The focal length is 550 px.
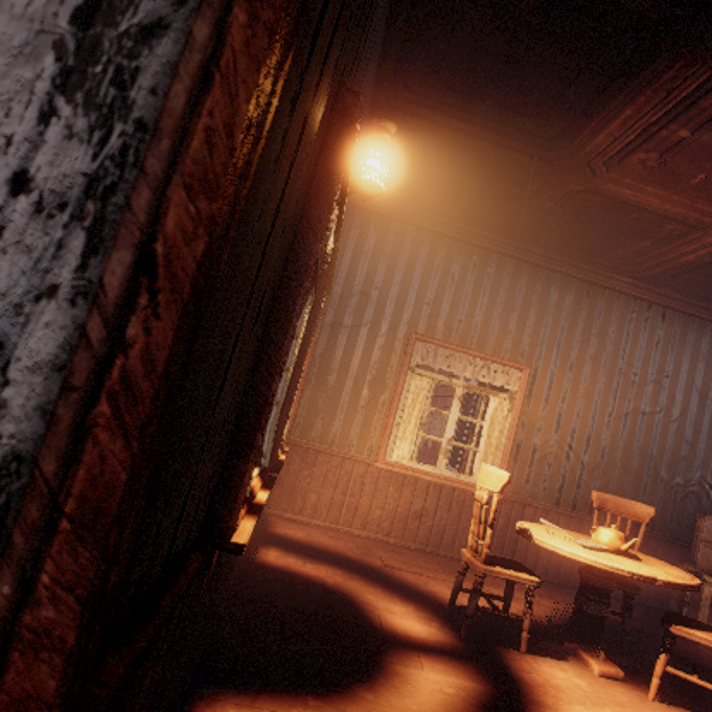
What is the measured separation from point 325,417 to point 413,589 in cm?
233

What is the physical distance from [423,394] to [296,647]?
3813 mm

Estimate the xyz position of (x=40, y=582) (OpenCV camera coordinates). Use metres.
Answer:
(-0.22, 0.16, 0.42)

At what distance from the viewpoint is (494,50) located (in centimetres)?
364

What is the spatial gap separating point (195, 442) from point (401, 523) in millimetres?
5639

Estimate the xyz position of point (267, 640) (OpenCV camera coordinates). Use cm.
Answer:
(-48, 159, 317)

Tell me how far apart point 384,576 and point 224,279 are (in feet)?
14.9

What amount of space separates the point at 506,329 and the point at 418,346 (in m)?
1.15

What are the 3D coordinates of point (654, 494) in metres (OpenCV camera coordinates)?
(3.84, 1.77, 6.78)

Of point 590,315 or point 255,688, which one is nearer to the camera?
point 255,688

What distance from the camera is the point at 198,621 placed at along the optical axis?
211 cm

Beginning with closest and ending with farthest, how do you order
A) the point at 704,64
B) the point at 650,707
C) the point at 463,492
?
1. the point at 704,64
2. the point at 650,707
3. the point at 463,492

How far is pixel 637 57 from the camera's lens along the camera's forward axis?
329cm

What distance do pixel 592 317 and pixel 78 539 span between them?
23.9 ft

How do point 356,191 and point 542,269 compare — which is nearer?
point 356,191

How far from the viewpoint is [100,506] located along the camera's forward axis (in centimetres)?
44

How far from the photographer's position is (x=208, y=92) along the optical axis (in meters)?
0.45

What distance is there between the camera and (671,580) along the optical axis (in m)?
3.64

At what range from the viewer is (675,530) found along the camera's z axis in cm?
677

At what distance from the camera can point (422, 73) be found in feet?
13.5

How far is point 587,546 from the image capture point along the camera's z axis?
4.00m

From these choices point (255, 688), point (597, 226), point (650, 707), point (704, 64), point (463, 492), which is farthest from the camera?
point (463, 492)

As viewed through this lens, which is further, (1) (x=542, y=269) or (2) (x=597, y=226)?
(1) (x=542, y=269)
